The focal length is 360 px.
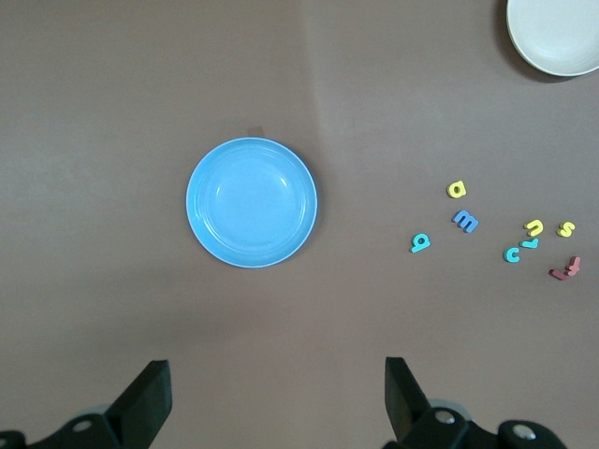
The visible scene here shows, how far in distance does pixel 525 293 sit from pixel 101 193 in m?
0.710

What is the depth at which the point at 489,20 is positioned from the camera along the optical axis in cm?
55.6

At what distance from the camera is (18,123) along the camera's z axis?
0.547 meters

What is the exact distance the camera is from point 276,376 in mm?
606

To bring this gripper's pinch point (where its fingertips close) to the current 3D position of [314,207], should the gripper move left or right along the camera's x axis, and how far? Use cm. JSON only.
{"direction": "right", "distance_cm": 2.8}

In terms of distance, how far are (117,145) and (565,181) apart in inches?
28.29

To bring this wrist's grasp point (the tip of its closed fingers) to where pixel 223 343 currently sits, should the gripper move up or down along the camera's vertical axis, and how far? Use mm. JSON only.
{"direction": "down", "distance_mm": 128}

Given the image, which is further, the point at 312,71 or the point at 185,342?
the point at 185,342

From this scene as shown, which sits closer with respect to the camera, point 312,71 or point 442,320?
point 312,71

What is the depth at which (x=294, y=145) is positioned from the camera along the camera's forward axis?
56.6 centimetres

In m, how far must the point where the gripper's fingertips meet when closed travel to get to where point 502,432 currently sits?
0.093

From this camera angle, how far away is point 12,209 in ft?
1.840

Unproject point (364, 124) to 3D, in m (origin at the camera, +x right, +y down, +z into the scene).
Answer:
(0.097, -0.162, 0.567)

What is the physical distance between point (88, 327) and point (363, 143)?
534 millimetres

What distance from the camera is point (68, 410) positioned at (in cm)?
59.9

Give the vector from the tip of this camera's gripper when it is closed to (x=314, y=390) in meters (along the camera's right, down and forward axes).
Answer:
(0.031, 0.212, 0.447)

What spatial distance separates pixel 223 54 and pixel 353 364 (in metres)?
0.537

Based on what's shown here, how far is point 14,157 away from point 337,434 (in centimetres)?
68.8

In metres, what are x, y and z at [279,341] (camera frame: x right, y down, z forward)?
(-0.038, 0.188, 0.600)

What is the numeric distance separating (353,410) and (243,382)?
7.61 inches

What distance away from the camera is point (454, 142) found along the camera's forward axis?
0.575 metres

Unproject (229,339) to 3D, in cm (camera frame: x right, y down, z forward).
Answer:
(-12.0, 18.2, 59.6)

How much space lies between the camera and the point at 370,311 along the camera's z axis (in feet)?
1.968

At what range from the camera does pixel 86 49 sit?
539 millimetres
